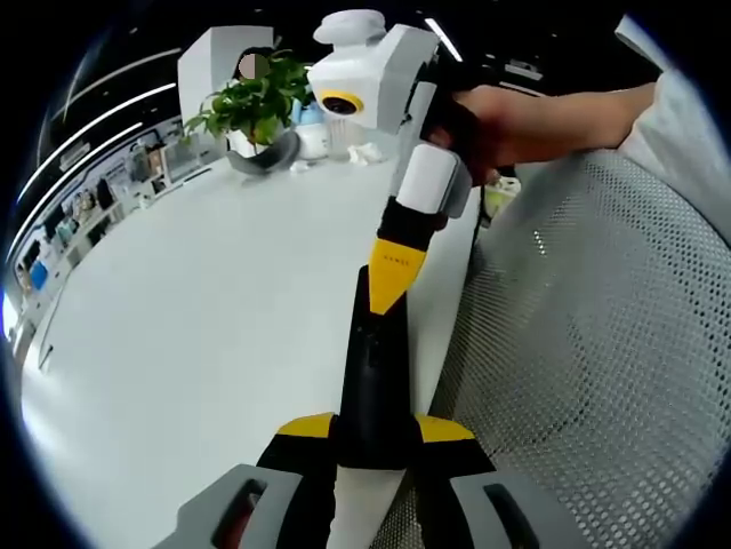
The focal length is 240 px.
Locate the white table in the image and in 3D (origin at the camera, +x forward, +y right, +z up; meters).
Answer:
[206, 297], at (0.192, -0.168, -0.004)

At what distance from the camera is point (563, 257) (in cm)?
12.5

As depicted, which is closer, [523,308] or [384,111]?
[384,111]

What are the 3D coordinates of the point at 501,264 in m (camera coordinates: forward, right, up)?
(0.188, 0.106, 0.025)

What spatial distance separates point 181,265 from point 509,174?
1.176m

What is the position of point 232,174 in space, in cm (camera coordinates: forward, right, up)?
(52.0, -40.5, 33.0)

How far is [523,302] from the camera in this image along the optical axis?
0.489 ft

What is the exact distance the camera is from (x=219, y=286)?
20.3 centimetres

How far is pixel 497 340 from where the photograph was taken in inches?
6.04

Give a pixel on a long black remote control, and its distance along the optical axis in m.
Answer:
(371, 365), 0.127 m

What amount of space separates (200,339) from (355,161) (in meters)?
0.441

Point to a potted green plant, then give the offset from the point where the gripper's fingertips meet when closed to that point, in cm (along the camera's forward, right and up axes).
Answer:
(254, 108), offset (25.7, -28.8, 48.2)

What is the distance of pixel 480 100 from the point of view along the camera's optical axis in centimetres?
9.0

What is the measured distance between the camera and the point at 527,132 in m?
0.100

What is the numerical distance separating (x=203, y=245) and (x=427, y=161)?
0.309 metres

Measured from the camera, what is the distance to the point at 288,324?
0.173m

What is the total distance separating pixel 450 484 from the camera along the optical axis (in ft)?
0.167

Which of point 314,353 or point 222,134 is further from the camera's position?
point 222,134

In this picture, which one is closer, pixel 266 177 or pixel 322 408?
pixel 322 408

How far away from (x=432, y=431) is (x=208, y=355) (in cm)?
16.7
